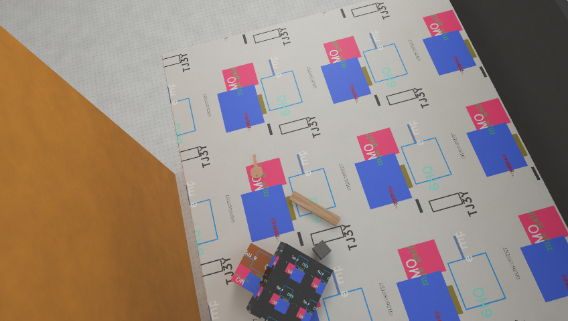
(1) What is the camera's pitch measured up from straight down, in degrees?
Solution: approximately 19 deg
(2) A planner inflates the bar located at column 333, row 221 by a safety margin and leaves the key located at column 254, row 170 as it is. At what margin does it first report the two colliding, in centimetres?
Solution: approximately 7.8 cm
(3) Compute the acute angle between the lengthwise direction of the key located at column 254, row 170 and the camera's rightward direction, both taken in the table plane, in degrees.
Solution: approximately 82 deg
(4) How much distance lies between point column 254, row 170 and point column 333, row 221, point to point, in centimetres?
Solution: approximately 20.0 cm
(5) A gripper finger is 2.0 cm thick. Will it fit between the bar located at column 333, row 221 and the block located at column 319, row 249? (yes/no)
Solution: yes
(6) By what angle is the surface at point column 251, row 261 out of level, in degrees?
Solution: approximately 0 deg
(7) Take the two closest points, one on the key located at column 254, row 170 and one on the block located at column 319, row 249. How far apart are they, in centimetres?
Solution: approximately 18.8 cm
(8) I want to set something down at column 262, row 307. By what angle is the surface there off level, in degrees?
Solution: approximately 27 deg
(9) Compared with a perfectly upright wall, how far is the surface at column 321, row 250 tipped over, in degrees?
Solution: approximately 90 deg
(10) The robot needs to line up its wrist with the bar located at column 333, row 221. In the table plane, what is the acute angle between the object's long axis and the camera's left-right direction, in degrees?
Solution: approximately 31 deg
